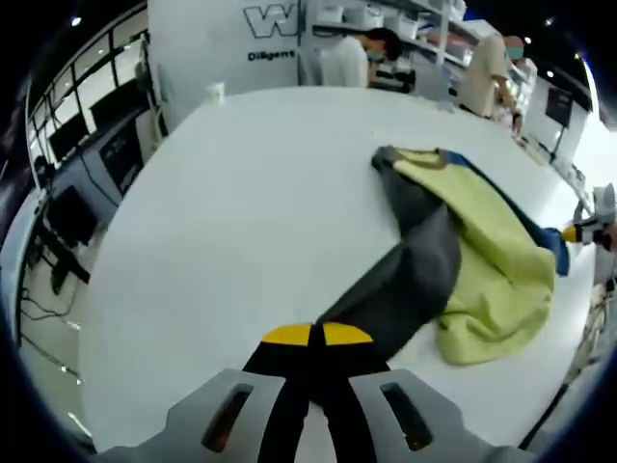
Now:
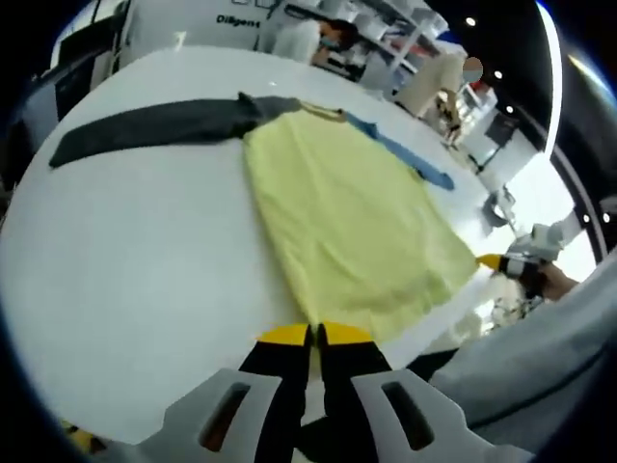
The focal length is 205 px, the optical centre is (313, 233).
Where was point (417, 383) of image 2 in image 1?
on the gripper
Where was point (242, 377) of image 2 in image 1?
on the gripper
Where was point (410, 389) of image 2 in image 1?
on the gripper
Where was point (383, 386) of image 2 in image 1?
on the gripper
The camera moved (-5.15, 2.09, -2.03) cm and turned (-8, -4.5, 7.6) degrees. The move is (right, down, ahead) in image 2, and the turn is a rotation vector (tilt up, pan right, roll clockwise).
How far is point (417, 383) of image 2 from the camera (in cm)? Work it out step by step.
In image 1: it moves with the camera, so can't triangulate
Depth ≈ 4.8 cm
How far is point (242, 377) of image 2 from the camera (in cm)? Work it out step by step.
In image 1: it moves with the camera, so can't triangulate
Depth ≈ 5.4 cm
